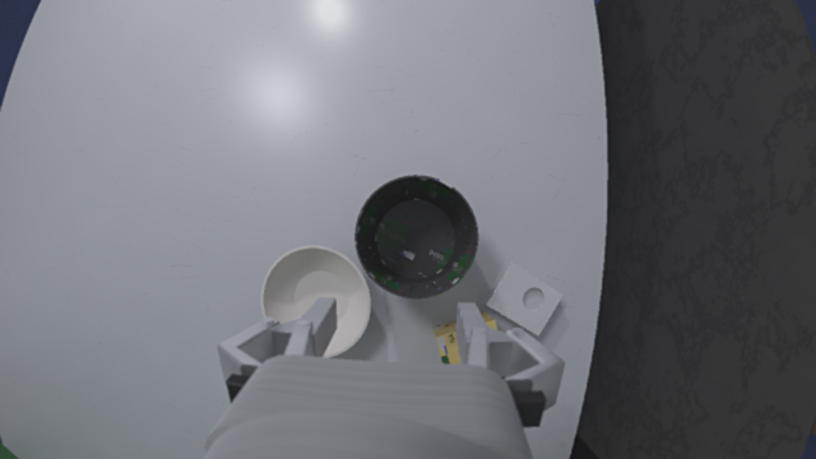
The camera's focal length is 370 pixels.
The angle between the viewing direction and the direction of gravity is 3 deg.
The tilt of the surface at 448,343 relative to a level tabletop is 0 deg.
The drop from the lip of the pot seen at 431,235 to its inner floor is 8 cm.
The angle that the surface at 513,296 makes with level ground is 0 deg.
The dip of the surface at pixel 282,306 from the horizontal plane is 46 deg.
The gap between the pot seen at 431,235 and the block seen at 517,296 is 5 cm.
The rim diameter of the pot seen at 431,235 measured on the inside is 11 cm.
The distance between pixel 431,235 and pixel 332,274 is 12 cm.
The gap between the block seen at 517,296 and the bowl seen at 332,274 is 12 cm.
